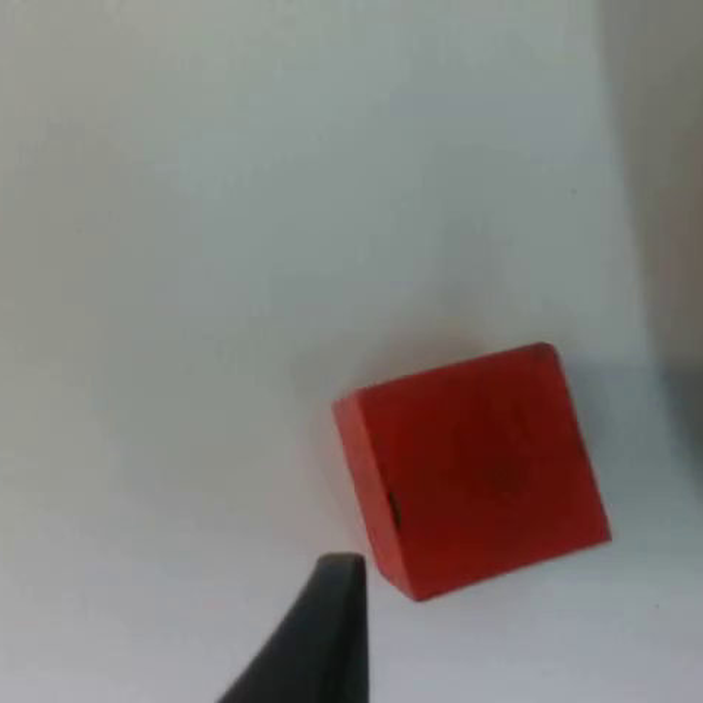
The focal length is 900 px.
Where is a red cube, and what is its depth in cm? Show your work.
Pixel: (470, 469)
Edge pixels: (441, 367), (500, 572)
Size in the image = sqrt((500 - 441)^2 + (572 - 367)^2) = 213 px
Real size: about 4.8 cm
Distance from the camera = focal length * real size / size in the image = 900 * 4.8 / 213 = 20.3 cm
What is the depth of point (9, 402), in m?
0.233
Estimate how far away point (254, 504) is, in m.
0.240
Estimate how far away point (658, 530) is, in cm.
25.9
